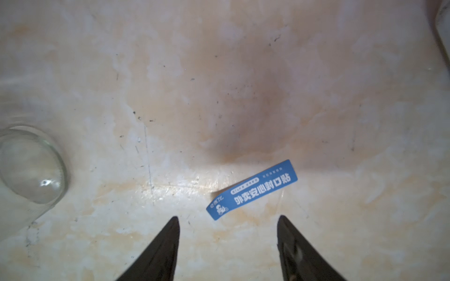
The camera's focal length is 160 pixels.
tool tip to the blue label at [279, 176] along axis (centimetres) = 4
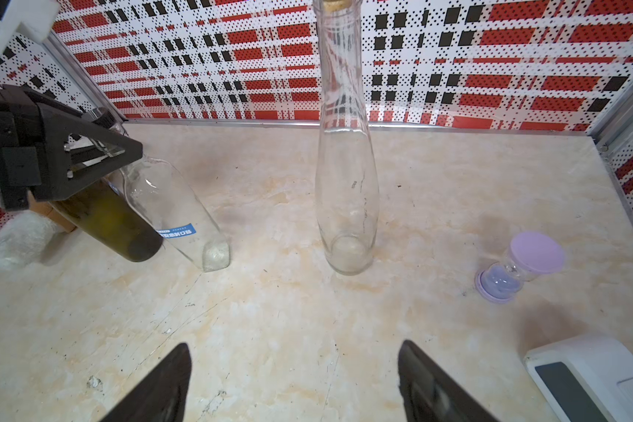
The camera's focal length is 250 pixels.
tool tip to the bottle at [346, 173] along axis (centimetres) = 16
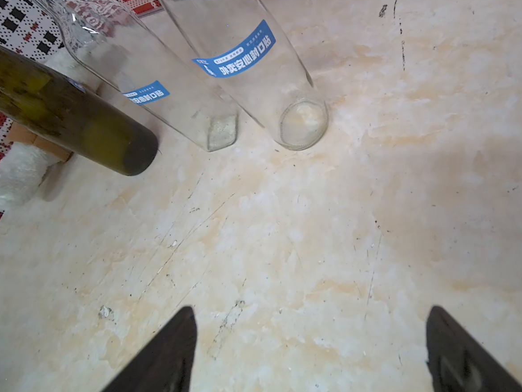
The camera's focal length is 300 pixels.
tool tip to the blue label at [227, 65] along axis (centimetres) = 18
